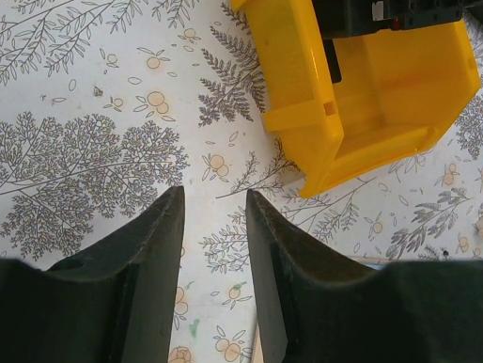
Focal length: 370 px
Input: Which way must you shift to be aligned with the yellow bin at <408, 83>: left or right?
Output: right
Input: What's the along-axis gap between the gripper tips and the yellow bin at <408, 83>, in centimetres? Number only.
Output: 13.4
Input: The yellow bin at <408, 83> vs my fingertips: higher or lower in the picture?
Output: higher
